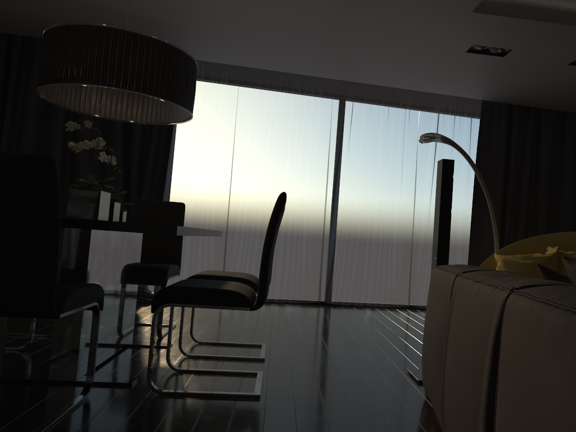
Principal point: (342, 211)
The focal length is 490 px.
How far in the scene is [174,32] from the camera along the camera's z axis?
4432 millimetres

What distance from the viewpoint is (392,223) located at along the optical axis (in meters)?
5.98

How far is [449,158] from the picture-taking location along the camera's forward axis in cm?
611

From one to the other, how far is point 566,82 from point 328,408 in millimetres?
4208

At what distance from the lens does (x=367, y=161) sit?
5946 mm

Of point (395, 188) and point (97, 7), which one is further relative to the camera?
point (395, 188)

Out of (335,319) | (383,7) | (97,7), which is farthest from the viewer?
(335,319)

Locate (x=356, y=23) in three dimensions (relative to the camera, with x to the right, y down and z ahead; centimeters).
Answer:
(11, -151, 398)

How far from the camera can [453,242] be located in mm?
6103

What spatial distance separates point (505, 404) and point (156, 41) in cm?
235

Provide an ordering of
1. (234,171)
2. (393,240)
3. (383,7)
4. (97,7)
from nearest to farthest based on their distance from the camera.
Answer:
(383,7) < (97,7) < (234,171) < (393,240)

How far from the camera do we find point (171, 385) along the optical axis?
238 centimetres

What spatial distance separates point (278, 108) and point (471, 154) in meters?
2.47

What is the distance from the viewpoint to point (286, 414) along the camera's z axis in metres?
2.09

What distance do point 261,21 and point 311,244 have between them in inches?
102

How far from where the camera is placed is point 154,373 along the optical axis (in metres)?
2.55

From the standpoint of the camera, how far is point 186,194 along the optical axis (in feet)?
17.8

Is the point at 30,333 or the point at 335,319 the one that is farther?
the point at 335,319

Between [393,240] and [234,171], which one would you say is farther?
[393,240]

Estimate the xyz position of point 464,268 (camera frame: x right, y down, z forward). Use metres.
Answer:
(0.52, 0.24, 2.10)

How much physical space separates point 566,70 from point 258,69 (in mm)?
3246

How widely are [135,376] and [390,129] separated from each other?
14.2ft

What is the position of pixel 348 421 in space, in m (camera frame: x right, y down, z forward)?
(0.02, 0.88, 2.06)
